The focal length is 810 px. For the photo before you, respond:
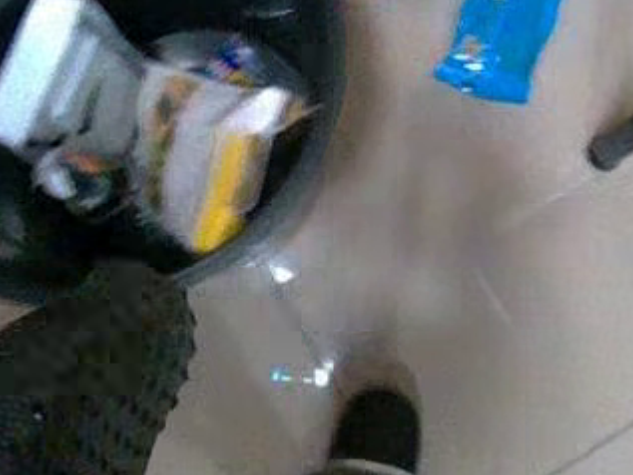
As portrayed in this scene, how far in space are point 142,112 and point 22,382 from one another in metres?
0.53

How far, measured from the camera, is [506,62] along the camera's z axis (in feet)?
2.01

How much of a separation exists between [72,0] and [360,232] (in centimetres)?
26.1

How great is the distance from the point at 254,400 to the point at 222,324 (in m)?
0.06

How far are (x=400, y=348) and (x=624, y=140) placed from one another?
0.755 ft

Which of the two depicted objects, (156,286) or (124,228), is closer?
(156,286)

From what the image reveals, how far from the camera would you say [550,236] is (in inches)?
24.31

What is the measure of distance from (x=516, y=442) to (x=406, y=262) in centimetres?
16.3

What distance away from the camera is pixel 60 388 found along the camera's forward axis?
0.244 feet

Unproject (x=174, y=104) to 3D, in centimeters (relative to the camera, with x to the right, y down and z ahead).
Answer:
(-9.3, -8.9, 55.3)

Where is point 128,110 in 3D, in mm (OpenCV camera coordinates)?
(-133, -91, 596)

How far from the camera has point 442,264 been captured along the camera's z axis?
62.6 cm

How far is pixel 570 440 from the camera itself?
610mm

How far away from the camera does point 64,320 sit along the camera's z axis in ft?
0.28

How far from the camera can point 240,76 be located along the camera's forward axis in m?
0.63

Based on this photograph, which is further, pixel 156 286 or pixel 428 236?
pixel 428 236

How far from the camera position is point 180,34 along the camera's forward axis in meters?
0.63

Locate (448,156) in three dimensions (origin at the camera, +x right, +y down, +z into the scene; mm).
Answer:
(105, -64, 630)

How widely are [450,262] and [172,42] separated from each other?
27.2 cm

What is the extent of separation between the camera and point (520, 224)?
62.0 cm
